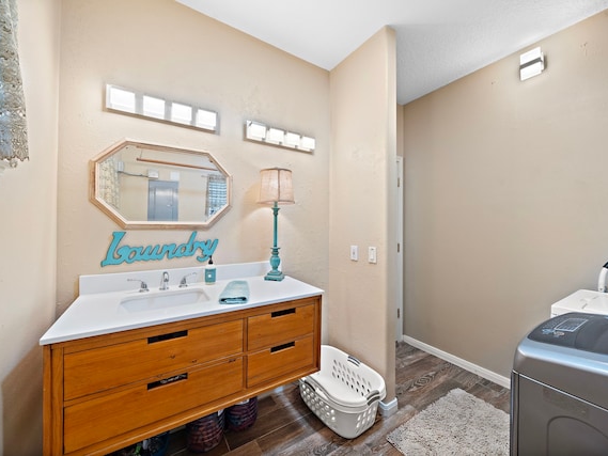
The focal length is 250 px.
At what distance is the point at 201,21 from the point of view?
5.34 ft

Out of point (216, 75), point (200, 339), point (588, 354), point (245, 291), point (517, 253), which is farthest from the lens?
point (517, 253)

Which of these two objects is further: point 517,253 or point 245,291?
point 517,253

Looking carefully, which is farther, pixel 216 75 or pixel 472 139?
pixel 472 139

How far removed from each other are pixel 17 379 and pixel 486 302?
2.96 m

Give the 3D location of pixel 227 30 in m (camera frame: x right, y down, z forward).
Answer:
(-0.55, -1.40, 1.72)

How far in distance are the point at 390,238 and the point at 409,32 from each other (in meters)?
1.49

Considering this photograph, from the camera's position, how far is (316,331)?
57.0 inches

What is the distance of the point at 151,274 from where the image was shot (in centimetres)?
141

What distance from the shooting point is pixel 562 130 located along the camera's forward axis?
5.88ft

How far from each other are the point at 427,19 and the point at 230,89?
56.0 inches

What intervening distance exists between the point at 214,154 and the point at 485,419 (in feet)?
8.34

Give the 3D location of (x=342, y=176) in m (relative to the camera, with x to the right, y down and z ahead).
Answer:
(0.32, -0.43, 2.09)

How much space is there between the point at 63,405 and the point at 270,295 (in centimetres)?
87

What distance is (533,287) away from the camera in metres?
1.92

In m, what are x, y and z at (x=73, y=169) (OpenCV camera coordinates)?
(-1.22, -0.31, 1.25)

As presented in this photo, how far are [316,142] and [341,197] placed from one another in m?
0.53

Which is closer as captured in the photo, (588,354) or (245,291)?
(588,354)

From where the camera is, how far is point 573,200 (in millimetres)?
1753

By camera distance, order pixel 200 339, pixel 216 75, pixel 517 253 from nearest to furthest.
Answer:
pixel 200 339 → pixel 216 75 → pixel 517 253

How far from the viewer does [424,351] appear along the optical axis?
8.53 feet

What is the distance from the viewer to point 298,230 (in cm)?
204

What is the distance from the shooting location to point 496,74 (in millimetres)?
2104
